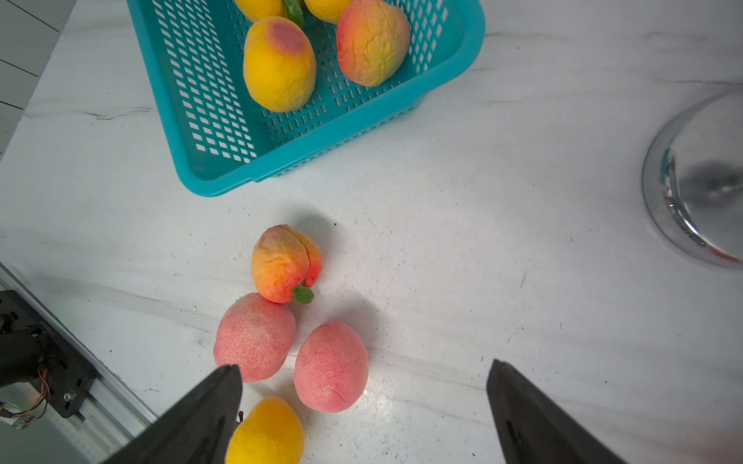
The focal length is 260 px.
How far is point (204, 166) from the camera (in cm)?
23.0
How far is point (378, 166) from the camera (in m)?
0.295
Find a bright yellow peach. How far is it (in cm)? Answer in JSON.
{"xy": [372, 36], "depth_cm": 23.1}
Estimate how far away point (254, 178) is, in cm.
20.6
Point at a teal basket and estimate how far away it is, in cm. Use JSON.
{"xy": [233, 142], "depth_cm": 27.8}
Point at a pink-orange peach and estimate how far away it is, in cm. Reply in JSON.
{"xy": [331, 368], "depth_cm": 22.8}
